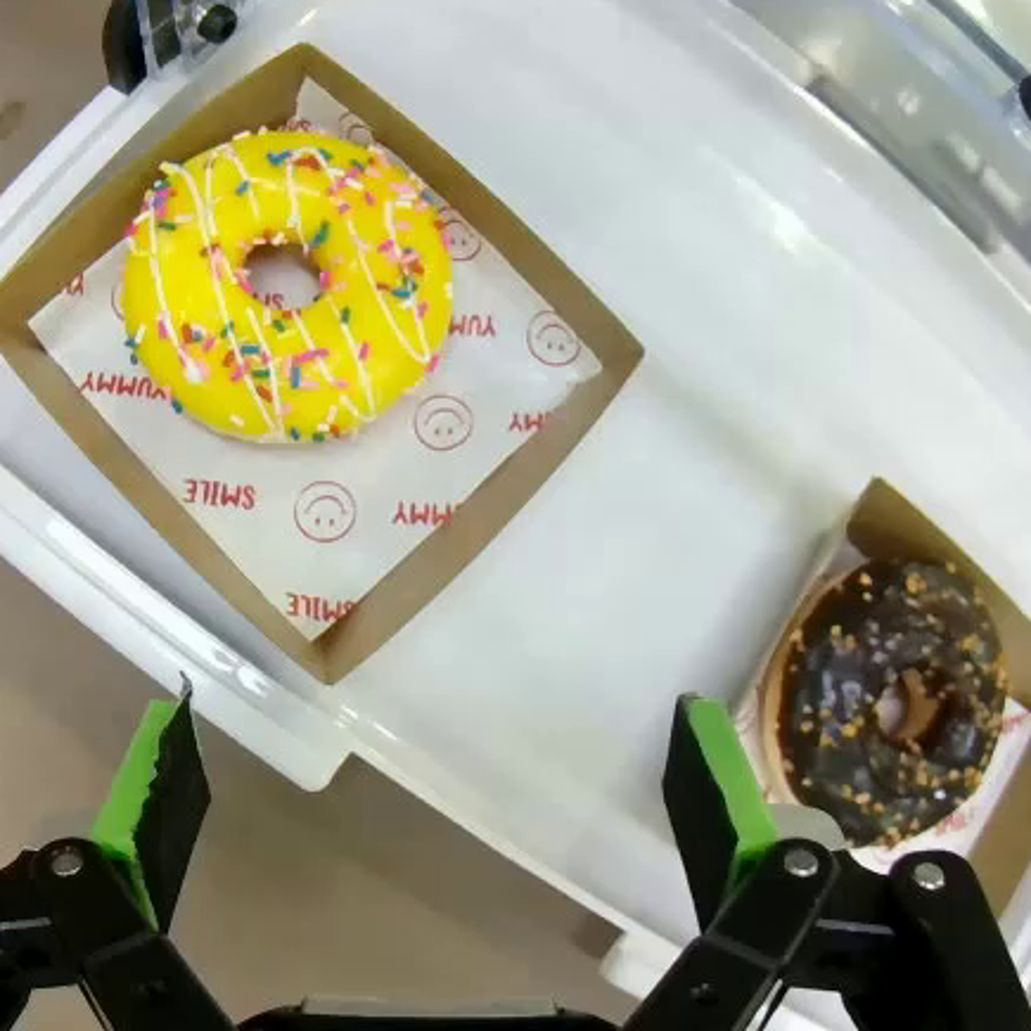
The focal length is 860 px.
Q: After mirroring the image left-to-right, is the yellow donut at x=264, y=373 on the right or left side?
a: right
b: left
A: a
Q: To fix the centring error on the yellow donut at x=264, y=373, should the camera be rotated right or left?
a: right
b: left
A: b
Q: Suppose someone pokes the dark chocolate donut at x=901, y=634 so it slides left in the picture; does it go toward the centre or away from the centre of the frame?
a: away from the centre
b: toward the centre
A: b
